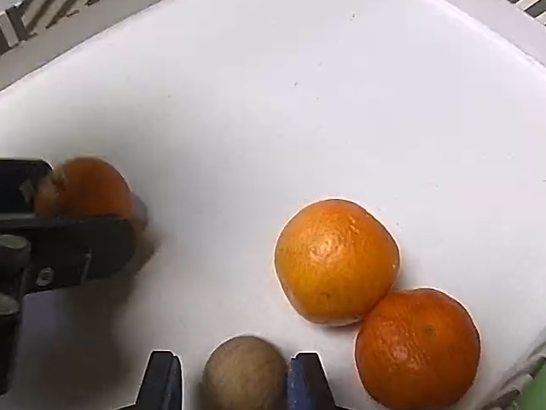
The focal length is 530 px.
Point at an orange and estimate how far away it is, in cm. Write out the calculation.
Pixel: (336, 259)
Opposite edges: (290, 219), (375, 304)
Size in pixels = √((375 − 290)² + (304 − 219)²) = 120 px
True size ≈ 3.1 cm
Depth = focal length × true size ÷ size in pixels = 530 × 3.1 ÷ 120 = 13.7 cm
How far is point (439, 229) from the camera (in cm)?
16.1
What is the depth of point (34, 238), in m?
0.123
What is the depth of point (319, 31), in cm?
21.9
